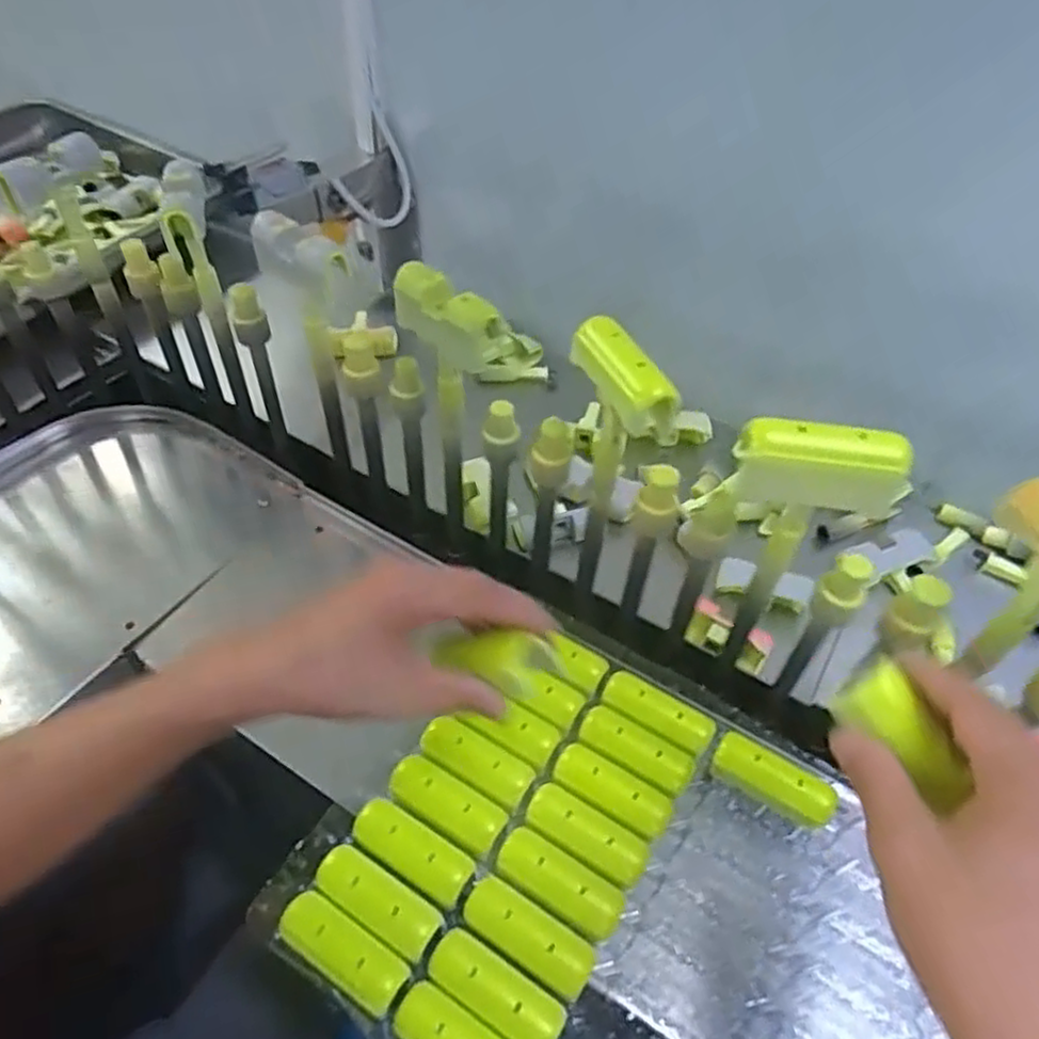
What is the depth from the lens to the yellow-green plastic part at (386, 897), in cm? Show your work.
Edges: (323, 859), (429, 942)
Physical size parallel to the image plane ≈ 7.7 cm
Apparent size = sqrt((429 - 323)^2 + (942 - 859)^2) = 135 px
Focal length ≈ 750 px
Depth = focal length * physical size / apparent size = 750 * 7.7 / 135 = 42.8 cm
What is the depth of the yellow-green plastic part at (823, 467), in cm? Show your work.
Edges: (734, 453), (912, 470)
Physical size parallel to the image plane ≈ 8.8 cm
Apparent size = sqrt((912 - 734)^2 + (470 - 453)^2) = 179 px
Depth = focal length * physical size / apparent size = 750 * 8.8 / 179 = 36.9 cm
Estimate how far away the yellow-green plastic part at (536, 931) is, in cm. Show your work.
Edges: (469, 894), (587, 983)
Physical size parallel to the image plane ≈ 8.2 cm
Apparent size = sqrt((587 - 469)^2 + (983 - 894)^2) = 148 px
Depth = focal length * physical size / apparent size = 750 * 8.2 / 148 = 41.6 cm
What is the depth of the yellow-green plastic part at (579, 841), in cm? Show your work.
Edges: (531, 798), (643, 871)
Physical size parallel to the image plane ≈ 8.2 cm
Apparent size = sqrt((643 - 531)^2 + (871 - 798)^2) = 134 px
Depth = focal length * physical size / apparent size = 750 * 8.2 / 134 = 45.9 cm
